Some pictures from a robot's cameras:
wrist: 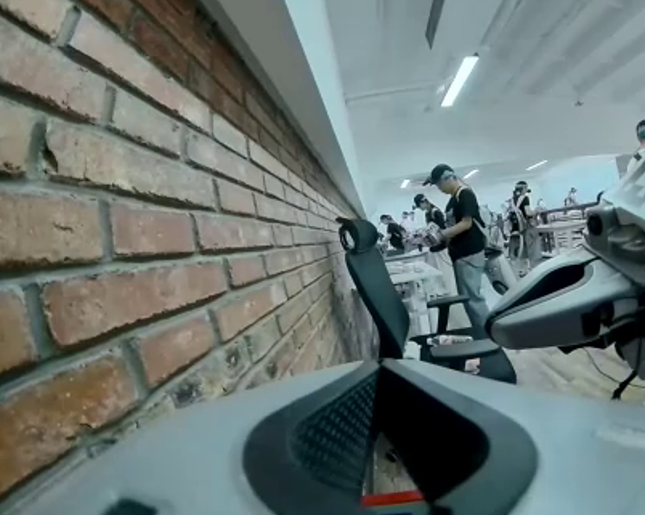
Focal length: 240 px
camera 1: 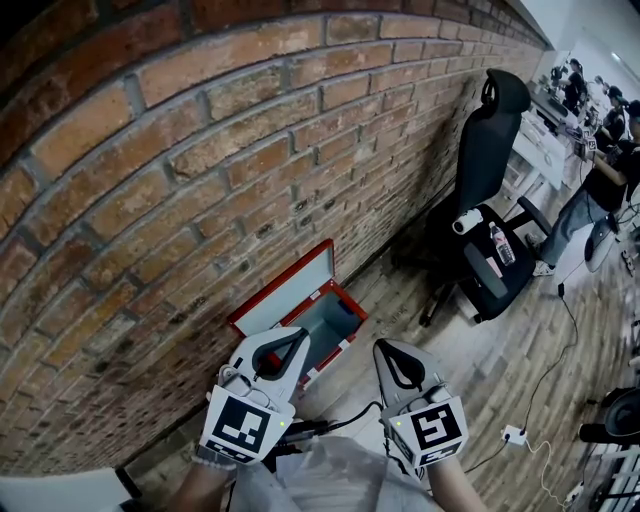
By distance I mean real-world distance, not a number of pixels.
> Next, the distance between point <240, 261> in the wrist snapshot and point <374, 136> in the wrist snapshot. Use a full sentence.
The real-world distance between point <240, 261> in the wrist snapshot and point <374, 136> in the wrist snapshot is approximately 412.7 centimetres.
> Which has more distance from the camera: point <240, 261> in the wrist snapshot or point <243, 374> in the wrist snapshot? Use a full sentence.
Ranking point <243, 374> in the wrist snapshot and point <240, 261> in the wrist snapshot by depth, the farther comes out as point <240, 261> in the wrist snapshot.
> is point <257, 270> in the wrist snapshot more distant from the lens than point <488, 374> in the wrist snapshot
No.
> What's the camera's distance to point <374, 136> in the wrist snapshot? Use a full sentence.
In camera coordinates, point <374, 136> in the wrist snapshot has a depth of 379.6 centimetres.
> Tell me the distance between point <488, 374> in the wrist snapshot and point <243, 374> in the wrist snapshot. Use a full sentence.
Point <488, 374> in the wrist snapshot and point <243, 374> in the wrist snapshot sit about 87.2 centimetres from each other.
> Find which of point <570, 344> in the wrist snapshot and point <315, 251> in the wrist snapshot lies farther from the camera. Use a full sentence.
When point <570, 344> in the wrist snapshot and point <315, 251> in the wrist snapshot are compared by camera distance, the farther is point <315, 251> in the wrist snapshot.
